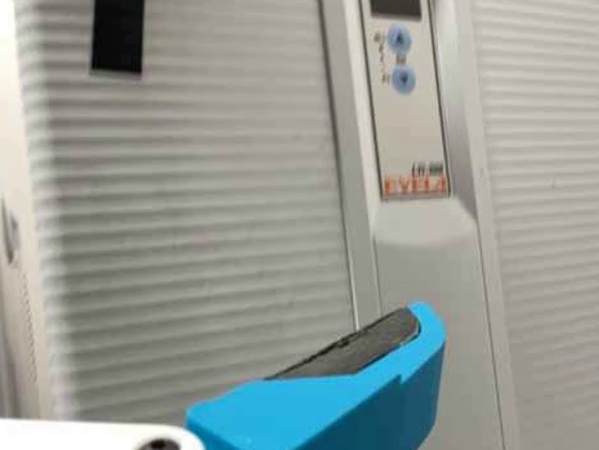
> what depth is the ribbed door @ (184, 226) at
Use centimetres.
approx. 23.3cm
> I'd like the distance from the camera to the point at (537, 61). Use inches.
approx. 11.6in
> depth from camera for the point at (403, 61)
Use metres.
approx. 0.272m
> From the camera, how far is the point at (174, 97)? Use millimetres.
approx. 237mm
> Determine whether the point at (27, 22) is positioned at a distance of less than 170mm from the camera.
nope
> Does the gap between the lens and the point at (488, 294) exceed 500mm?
nope
